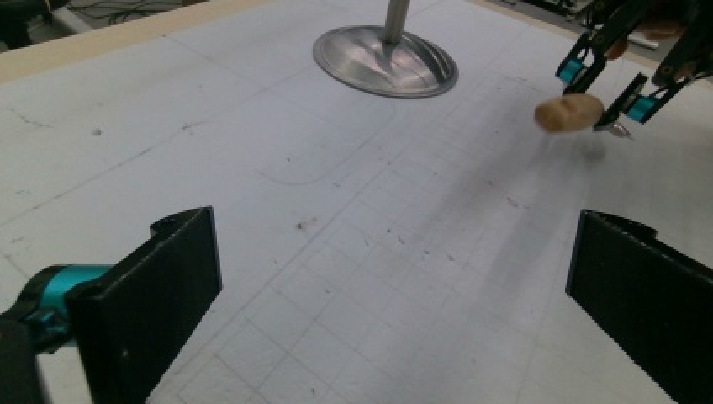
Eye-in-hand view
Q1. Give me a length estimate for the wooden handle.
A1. Approx. 5.0 centimeters

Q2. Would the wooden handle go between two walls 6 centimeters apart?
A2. Yes

